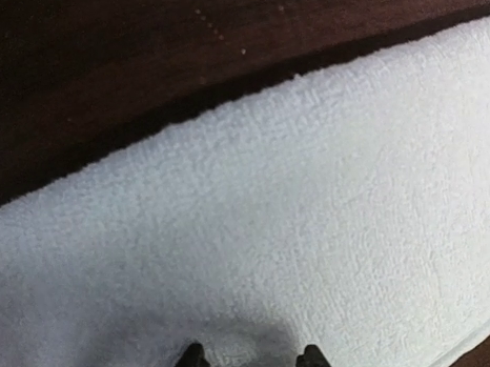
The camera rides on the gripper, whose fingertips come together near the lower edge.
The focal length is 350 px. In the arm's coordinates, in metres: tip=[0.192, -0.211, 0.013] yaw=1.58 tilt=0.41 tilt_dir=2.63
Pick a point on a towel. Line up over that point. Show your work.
Towel: at (369, 209)
Where the gripper would land: (249, 353)
Gap right in the picture ≈ 0.036 m
Gap up in the picture ≈ 0.043 m
Picture right, in the arm's axes = (cos(yaw), sin(yaw)) = (cos(1.58), sin(1.58)) = (-0.009, 1.000)
Picture up, in the arm's axes = (-sin(yaw), cos(yaw)) = (-1.000, -0.009)
Move = gap right * picture right + gap up * picture up = 0.036 * (-0.009, 1.000) + 0.043 * (-1.000, -0.009) = (-0.043, 0.036) m
New position = tip + move = (0.192, -0.211) + (-0.043, 0.036) = (0.149, -0.175) m
Length of the move = sqrt((-0.043)^2 + 0.036^2) = 0.056 m
Lined up before the move (within 0.02 m)? 0.056 >= 0.02, so no
